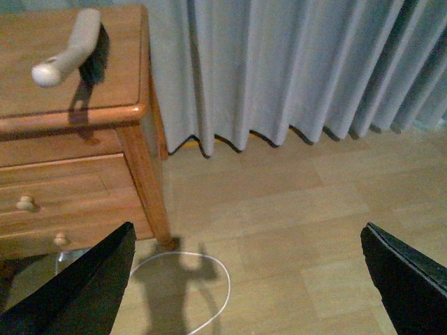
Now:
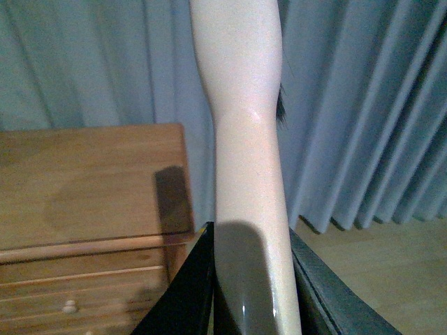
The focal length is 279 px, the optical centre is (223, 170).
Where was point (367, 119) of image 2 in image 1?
out of view
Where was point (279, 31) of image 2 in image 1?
out of view
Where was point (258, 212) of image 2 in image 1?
moved
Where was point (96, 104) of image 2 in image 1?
out of view
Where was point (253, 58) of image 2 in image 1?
out of view
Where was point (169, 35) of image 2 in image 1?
out of view
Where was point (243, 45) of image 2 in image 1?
out of view
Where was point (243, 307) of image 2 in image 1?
out of view
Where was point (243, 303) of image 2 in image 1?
out of view
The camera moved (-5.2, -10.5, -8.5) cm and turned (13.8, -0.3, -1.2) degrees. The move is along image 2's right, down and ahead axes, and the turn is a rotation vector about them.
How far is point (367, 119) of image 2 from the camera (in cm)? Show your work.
Same point in image 1: out of view, so can't triangulate
Estimated depth ≈ 89.4 cm
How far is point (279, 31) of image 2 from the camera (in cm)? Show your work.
Same point in image 1: out of view, so can't triangulate
Estimated depth ≈ 10.7 cm
